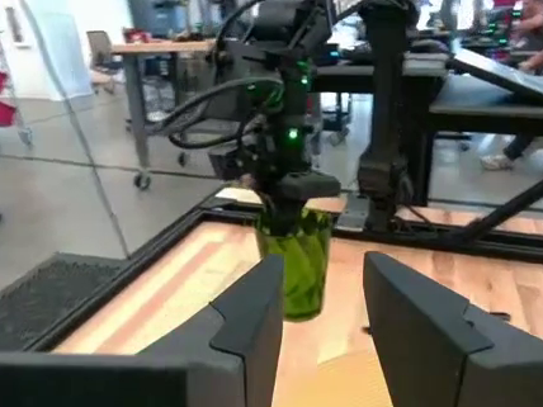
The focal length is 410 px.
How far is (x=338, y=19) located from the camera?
48.1 centimetres

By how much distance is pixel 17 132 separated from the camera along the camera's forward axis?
474.6cm

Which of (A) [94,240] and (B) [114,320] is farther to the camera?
(A) [94,240]

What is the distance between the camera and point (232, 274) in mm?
689

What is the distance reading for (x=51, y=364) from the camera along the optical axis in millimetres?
35

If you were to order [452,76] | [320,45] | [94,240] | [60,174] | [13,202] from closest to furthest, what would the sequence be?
[320,45], [452,76], [94,240], [13,202], [60,174]

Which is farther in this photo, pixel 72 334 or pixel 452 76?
pixel 452 76

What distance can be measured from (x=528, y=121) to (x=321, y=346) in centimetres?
71.3

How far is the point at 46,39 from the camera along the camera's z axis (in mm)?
4898

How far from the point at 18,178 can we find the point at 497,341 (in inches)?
164.77

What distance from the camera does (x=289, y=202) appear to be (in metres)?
0.47

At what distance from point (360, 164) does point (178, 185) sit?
2738 mm

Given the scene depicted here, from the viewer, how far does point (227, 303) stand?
7.6cm

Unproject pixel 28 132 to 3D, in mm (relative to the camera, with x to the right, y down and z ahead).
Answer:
(-2646, -776, 4576)

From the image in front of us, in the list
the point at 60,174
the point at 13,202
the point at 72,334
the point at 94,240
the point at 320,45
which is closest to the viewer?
the point at 320,45

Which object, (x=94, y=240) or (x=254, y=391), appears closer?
(x=254, y=391)

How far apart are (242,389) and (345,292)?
593mm

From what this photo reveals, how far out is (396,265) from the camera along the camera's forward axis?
0.10 metres

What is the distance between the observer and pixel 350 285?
642 mm

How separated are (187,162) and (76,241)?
1391 millimetres

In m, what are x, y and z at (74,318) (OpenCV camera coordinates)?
(-0.273, 0.160, 0.579)

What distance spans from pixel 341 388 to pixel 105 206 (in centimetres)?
283.2

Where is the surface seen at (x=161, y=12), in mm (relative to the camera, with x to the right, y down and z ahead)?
(-960, -1683, 3634)
